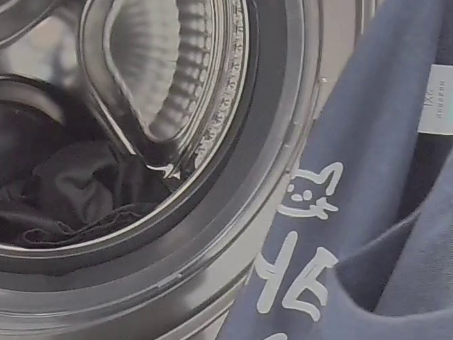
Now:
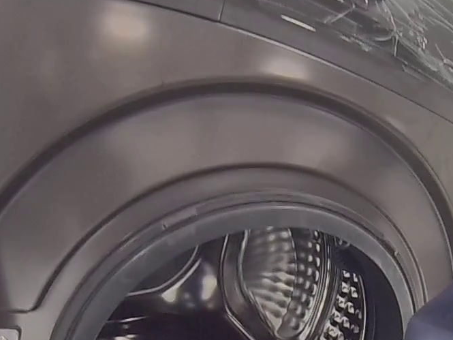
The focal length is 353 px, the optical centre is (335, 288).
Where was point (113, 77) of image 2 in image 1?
out of view
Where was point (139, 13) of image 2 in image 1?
out of view
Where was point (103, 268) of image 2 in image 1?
moved
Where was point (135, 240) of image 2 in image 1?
moved
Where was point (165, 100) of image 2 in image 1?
out of view
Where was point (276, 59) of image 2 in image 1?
out of view
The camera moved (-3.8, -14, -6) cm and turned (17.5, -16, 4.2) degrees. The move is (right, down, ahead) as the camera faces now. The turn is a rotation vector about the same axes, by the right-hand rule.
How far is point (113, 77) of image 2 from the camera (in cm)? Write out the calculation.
In image 1: out of view, so can't triangulate
Depth by eye ≈ 14.5 cm
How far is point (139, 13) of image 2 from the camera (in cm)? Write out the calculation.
In image 1: out of view, so can't triangulate
Depth by eye ≈ 13.8 cm
